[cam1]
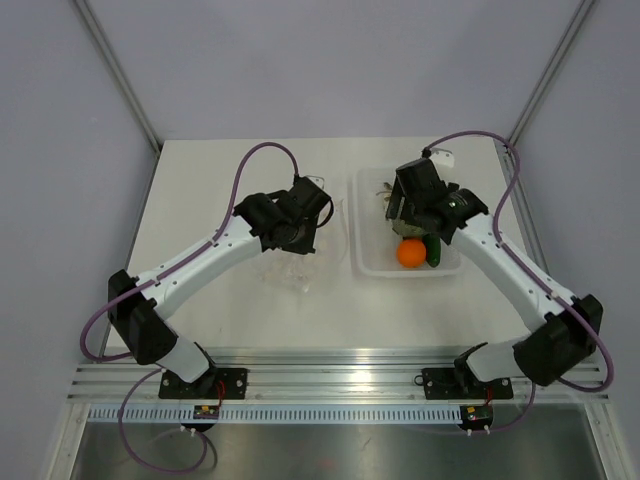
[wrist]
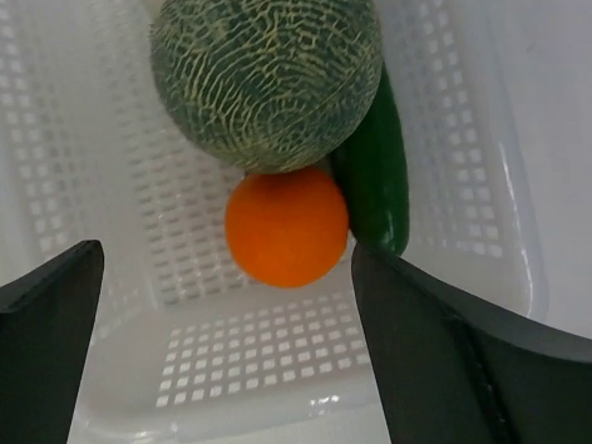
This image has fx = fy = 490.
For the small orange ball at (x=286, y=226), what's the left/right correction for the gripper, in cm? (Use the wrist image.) 3.2 right
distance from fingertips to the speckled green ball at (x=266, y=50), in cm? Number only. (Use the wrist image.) 9.6
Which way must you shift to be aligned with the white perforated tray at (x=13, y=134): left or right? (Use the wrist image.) left
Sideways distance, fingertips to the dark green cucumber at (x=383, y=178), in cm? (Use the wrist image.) 9.2 right
